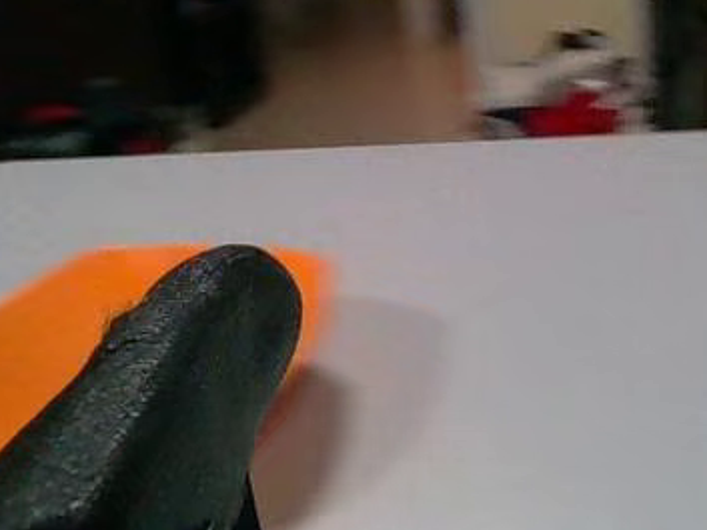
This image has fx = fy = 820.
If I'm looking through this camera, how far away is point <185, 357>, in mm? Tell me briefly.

Roughly 75 millimetres.

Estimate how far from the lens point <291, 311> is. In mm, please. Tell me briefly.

Close to 107 millimetres.

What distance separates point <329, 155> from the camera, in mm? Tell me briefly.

Estimated at 820 millimetres.

